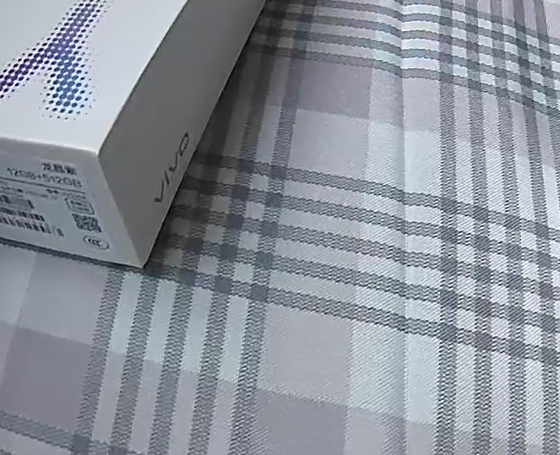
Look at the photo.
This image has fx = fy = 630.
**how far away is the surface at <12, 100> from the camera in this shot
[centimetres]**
13.8

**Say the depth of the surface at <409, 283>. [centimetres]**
17.7

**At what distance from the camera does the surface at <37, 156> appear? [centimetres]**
13.5

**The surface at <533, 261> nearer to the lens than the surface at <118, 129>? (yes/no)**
No.

